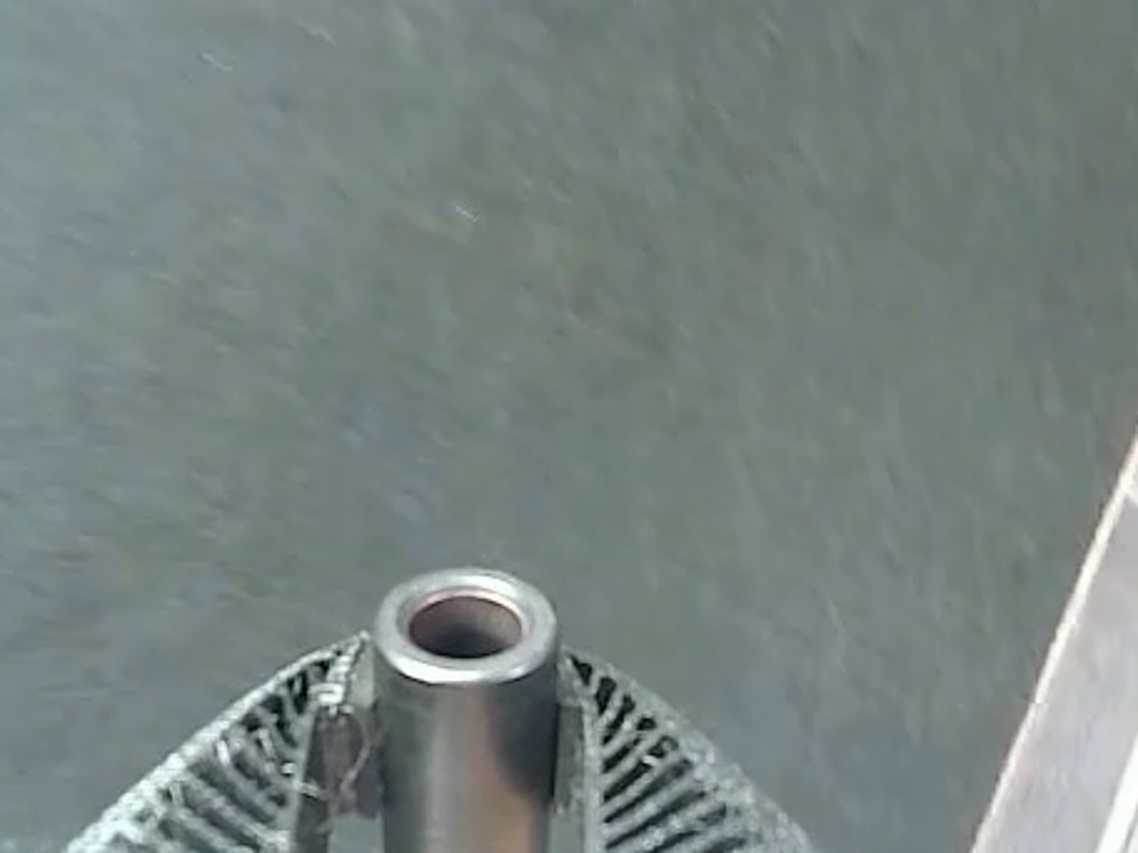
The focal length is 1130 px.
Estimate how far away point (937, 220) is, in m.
0.237
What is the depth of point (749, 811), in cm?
9.9
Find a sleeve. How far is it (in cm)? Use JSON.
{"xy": [470, 766], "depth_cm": 11.6}
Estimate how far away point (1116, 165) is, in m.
0.254
